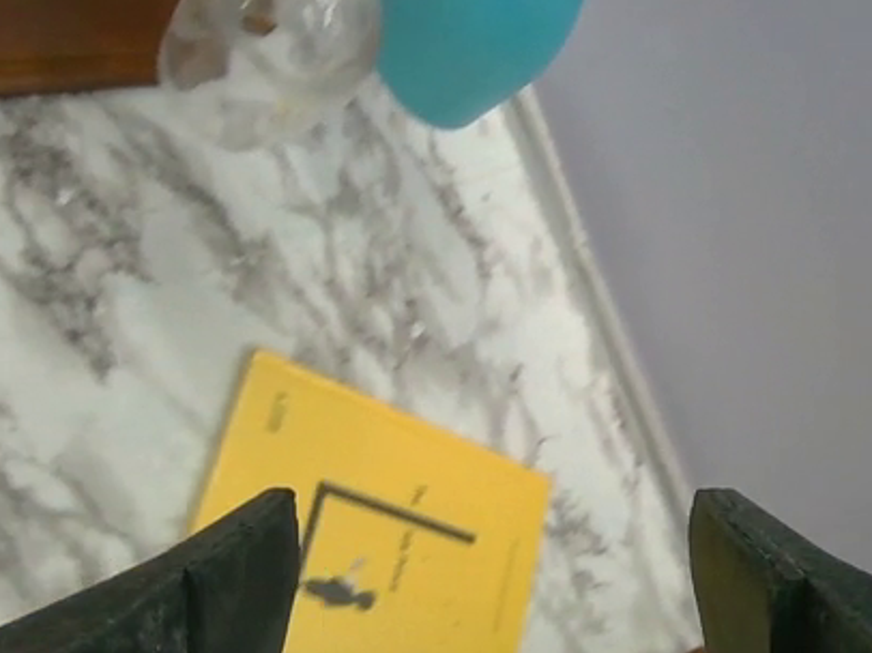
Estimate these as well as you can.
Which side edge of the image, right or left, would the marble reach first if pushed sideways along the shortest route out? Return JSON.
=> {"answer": "left"}
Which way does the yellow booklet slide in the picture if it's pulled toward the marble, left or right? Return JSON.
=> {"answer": "left"}
